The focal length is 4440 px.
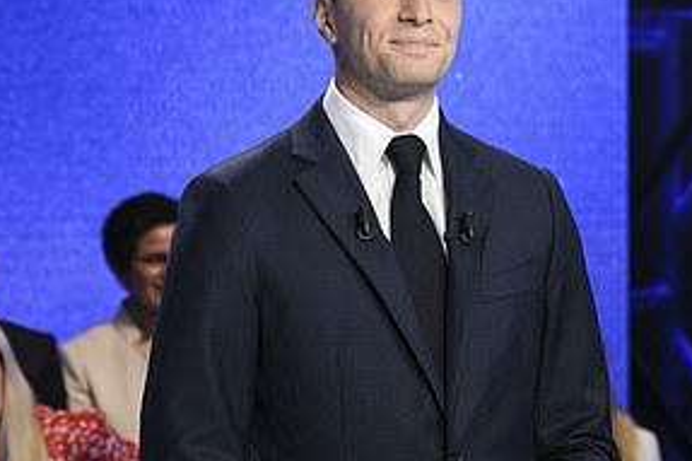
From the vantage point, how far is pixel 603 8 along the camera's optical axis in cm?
1130

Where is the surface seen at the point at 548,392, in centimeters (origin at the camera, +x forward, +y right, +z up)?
(461, 21, -17)

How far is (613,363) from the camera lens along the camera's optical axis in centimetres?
1120

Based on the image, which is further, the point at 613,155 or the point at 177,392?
the point at 613,155

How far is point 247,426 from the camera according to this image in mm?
4421

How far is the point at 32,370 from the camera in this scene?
902 cm

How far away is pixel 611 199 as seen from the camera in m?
11.2

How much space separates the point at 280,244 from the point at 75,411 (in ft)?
14.0

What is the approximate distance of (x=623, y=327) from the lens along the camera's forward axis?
37.0ft

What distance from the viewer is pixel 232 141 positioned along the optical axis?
10740mm

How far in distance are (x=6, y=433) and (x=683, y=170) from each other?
417 cm

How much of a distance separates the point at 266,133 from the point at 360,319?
6358mm

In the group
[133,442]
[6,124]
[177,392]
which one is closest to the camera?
[177,392]

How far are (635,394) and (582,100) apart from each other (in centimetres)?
91

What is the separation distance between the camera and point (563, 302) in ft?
15.1

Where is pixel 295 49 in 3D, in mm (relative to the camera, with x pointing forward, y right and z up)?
(10795, -123, 439)

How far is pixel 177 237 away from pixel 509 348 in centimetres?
35

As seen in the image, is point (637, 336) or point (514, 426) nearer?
point (514, 426)

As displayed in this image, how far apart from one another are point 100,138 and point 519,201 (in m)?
6.12

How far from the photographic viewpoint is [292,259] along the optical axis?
4.37 metres

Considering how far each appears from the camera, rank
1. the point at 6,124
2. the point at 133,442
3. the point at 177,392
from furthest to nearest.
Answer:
the point at 6,124
the point at 133,442
the point at 177,392

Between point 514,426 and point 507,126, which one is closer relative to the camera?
point 514,426

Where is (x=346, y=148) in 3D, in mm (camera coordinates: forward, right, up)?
(4492, 0, 83)
